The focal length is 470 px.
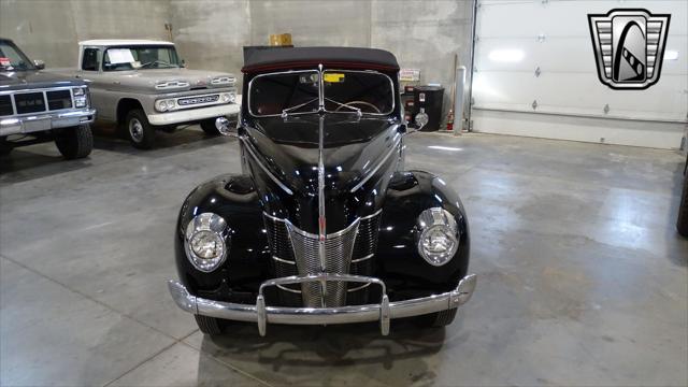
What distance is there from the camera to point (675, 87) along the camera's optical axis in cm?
711

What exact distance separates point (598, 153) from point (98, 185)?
6926 millimetres

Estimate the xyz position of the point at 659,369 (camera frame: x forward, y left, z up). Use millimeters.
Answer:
(2379, -1582, -881)

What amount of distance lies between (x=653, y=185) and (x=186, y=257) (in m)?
5.38

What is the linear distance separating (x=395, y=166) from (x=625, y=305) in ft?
5.54

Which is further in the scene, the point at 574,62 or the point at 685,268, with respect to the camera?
the point at 574,62

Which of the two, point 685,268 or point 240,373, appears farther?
point 685,268

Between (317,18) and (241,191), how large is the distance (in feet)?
27.4

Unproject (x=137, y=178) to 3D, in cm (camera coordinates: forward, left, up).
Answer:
(596, 260, 18)

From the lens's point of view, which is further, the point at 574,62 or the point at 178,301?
the point at 574,62

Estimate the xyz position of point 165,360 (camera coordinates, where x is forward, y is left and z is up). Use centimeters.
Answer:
(250, 94, -88)

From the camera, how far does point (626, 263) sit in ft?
11.5

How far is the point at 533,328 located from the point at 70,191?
5100 mm

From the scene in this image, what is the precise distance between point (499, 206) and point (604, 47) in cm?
442

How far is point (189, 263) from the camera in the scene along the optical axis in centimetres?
224

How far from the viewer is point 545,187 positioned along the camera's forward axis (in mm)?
5402

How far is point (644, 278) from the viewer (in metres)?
3.29

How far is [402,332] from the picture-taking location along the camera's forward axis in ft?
8.82

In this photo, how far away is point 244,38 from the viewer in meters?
11.3

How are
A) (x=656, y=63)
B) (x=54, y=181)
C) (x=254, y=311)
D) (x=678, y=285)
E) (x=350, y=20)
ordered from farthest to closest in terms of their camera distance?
1. (x=350, y=20)
2. (x=656, y=63)
3. (x=54, y=181)
4. (x=678, y=285)
5. (x=254, y=311)

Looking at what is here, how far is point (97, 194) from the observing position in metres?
5.37

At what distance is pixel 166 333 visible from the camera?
2730 mm

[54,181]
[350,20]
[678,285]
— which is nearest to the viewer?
[678,285]
